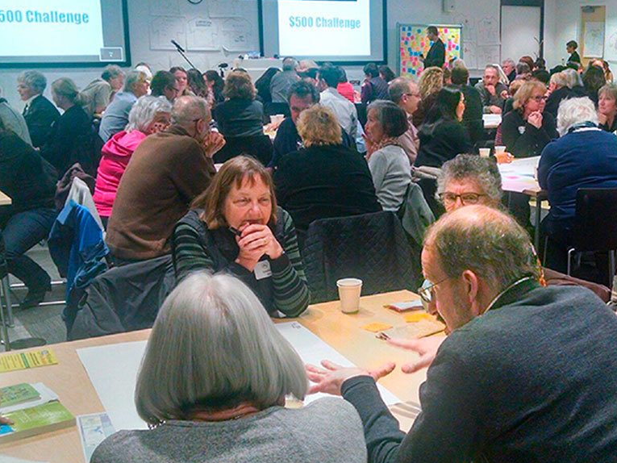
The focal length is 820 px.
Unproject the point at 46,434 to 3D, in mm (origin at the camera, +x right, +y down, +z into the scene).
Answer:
(-624, 485, 1999)

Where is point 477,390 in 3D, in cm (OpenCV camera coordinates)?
(31, 29, 147)

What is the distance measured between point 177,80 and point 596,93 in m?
4.22

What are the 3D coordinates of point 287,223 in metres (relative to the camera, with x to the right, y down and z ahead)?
(-0.08, -0.03, 3.06)

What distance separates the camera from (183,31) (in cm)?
1418

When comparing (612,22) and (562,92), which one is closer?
(562,92)

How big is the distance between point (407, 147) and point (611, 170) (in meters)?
1.81

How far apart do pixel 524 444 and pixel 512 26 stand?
18.0 metres

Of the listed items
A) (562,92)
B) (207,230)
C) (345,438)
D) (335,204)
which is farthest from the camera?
(562,92)

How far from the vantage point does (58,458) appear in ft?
6.16

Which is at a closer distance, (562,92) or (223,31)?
(562,92)

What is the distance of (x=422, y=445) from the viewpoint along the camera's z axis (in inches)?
60.7

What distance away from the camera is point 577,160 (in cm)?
482

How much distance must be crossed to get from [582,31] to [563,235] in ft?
49.4

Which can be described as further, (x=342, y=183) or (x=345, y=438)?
(x=342, y=183)

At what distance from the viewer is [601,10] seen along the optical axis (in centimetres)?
1801

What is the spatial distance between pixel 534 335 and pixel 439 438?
26 cm

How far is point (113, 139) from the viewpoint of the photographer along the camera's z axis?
5.43 m

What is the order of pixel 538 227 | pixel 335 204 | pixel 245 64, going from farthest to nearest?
pixel 245 64 > pixel 538 227 > pixel 335 204

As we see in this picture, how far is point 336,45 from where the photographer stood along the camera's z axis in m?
15.8

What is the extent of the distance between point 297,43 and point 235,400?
14436 mm

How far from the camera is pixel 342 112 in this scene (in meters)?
7.68

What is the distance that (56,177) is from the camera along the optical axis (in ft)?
19.8
